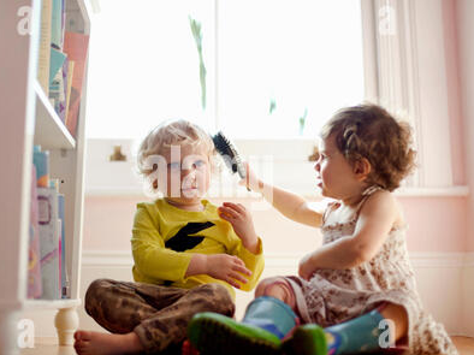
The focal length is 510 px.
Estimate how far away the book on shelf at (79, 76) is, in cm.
128.1
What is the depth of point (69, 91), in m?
1.24
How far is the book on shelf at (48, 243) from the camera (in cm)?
96.9
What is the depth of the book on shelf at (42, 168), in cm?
88.5
